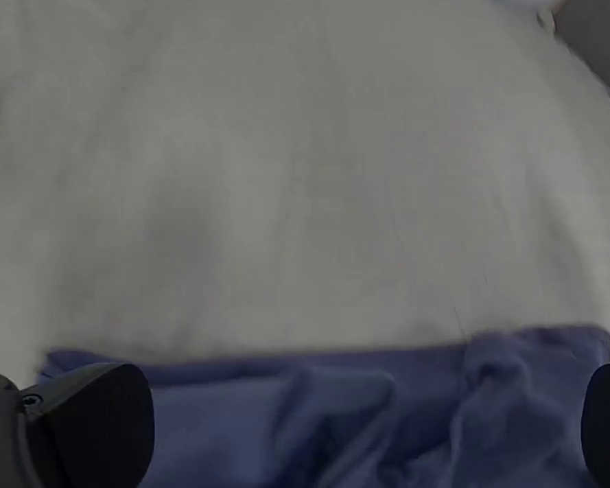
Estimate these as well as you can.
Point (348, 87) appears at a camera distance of 40.8 centimeters.
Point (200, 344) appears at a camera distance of 24.4 centimeters.
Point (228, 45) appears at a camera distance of 37.0 centimeters.
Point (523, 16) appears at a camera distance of 86.2 centimeters.
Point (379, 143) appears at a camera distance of 38.4 centimeters.
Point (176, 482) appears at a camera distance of 18.3 centimeters.
